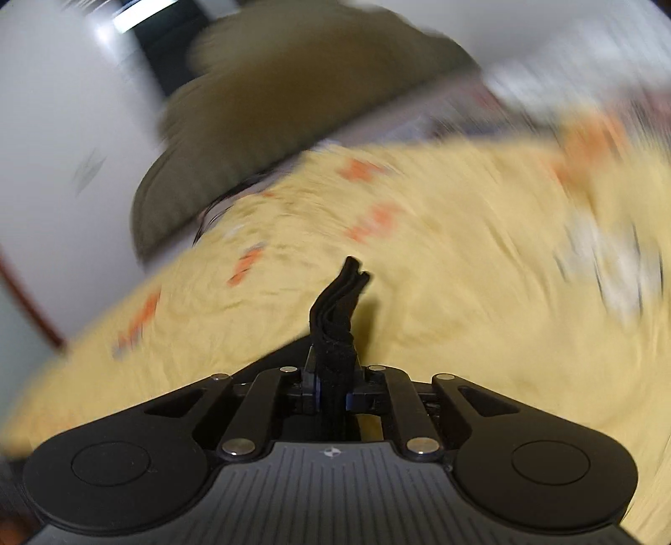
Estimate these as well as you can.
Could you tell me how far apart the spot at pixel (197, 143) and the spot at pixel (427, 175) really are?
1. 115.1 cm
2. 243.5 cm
1.
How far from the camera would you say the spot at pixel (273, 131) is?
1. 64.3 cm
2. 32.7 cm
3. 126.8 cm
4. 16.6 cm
3.
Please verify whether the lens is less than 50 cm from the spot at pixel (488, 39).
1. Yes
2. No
2.
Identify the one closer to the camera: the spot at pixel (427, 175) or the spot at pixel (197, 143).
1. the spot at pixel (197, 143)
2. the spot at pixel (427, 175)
2.
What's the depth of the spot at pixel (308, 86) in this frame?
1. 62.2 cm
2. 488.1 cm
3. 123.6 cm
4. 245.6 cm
3.
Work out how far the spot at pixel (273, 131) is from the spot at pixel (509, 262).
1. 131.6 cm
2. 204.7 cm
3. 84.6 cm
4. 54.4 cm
1.
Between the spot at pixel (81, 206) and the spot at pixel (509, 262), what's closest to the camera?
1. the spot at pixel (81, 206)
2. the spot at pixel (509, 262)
2.
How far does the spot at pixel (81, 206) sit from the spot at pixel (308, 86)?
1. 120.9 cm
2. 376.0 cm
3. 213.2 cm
1.
